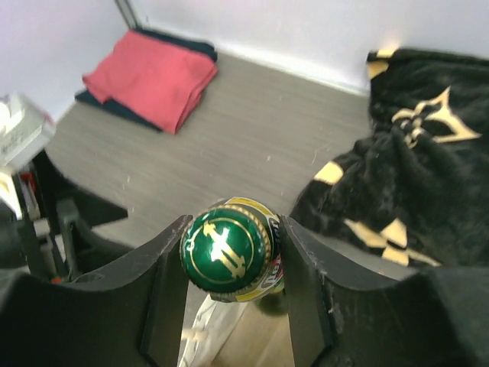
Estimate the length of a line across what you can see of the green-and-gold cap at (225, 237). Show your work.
Physical span ≈ 3.5 cm
Edges: (225, 205), (225, 293)
Apparent span = 293 − 205 = 88 px
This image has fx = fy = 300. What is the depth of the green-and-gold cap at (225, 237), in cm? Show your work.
Distance = focal length × physical span / apparent span = 300 × 3.5 / 88 = 11.9 cm
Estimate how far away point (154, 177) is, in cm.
57.4
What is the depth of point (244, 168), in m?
0.560
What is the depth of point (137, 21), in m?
0.786
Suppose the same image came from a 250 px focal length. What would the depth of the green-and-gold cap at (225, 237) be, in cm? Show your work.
Distance = focal length × physical span / apparent span = 250 × 3.5 / 88 = 9.9 cm
